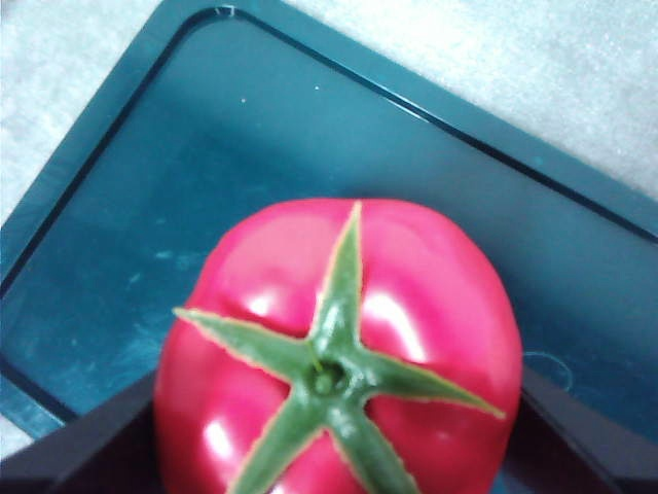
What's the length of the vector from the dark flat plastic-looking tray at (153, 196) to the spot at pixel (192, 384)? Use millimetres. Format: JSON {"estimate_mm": 93}
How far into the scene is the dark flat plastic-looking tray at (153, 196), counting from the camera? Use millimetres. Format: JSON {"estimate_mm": 151}
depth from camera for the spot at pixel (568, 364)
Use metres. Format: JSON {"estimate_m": 0.133}
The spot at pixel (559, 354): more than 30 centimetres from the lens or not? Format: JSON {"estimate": false}
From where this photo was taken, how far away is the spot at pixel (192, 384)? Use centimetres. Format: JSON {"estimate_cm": 7.5}
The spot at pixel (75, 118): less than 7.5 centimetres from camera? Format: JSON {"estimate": false}
